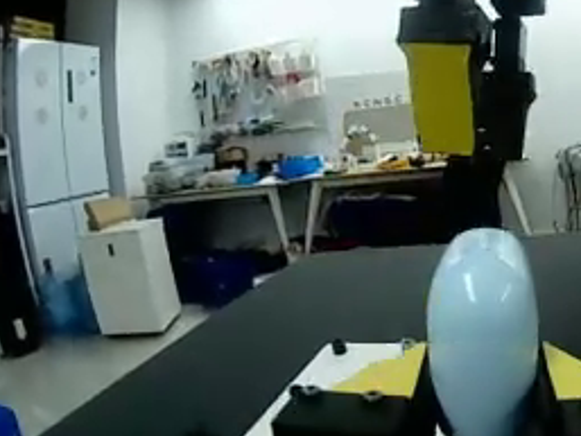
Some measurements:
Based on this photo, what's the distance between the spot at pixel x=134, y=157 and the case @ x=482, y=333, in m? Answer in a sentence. They're about 3.83 metres apart.
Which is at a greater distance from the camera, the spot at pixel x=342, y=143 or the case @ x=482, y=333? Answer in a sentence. The spot at pixel x=342, y=143 is the more distant one.
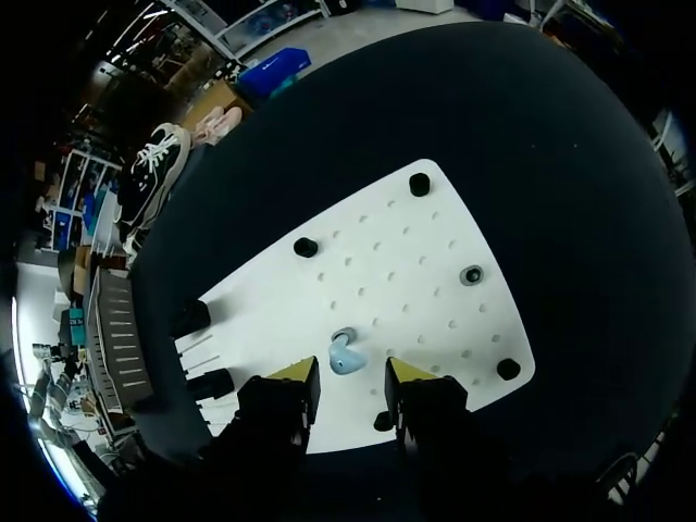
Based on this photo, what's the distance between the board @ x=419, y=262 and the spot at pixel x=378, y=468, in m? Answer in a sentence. They're about 0.16 metres apart.
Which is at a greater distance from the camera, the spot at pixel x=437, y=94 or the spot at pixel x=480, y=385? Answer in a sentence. The spot at pixel x=437, y=94 is the more distant one.
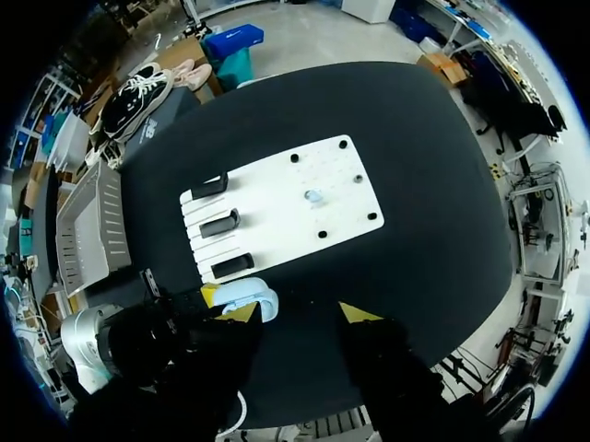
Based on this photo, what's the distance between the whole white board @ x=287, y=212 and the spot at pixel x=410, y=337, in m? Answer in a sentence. They're about 0.32 metres apart.
